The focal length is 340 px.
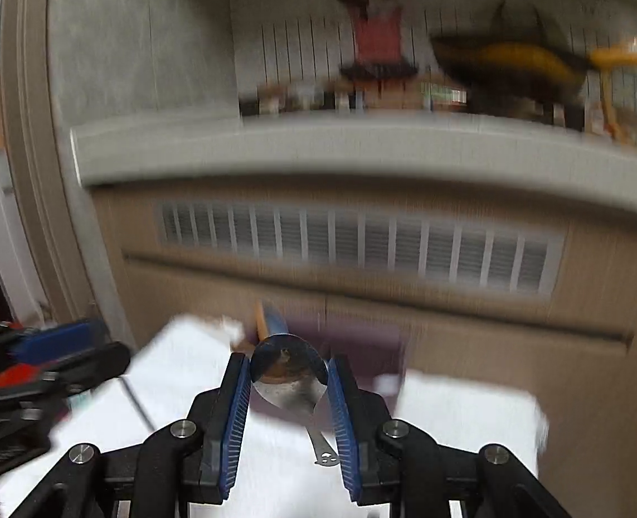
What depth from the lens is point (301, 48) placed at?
2.840ft

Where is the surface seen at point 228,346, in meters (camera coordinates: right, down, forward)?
(-0.142, 0.138, 0.517)

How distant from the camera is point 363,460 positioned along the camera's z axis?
0.066 metres

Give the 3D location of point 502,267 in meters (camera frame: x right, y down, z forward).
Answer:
(0.210, 0.008, 0.351)

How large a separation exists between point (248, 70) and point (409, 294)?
0.896 m

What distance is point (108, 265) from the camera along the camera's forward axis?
658mm

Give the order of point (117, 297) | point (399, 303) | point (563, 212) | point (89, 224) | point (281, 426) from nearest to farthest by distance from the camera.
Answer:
point (563, 212) → point (281, 426) → point (399, 303) → point (89, 224) → point (117, 297)

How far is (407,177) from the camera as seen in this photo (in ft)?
1.181

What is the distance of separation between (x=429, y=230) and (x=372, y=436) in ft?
1.078

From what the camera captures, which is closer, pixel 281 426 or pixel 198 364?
pixel 281 426

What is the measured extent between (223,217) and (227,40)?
76.9 cm

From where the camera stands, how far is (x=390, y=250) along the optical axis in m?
0.401

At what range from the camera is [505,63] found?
15.90 inches

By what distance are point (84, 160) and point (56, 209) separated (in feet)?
0.366

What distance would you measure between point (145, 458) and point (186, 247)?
517mm

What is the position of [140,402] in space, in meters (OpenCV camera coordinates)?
(-0.245, 0.200, 0.401)

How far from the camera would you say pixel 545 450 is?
40.6cm

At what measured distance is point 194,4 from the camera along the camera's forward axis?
73.1 cm

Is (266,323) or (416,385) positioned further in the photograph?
(416,385)

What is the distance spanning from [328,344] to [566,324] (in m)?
0.305

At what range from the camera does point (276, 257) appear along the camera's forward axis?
1.545 ft

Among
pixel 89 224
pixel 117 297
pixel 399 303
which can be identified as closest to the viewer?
pixel 399 303
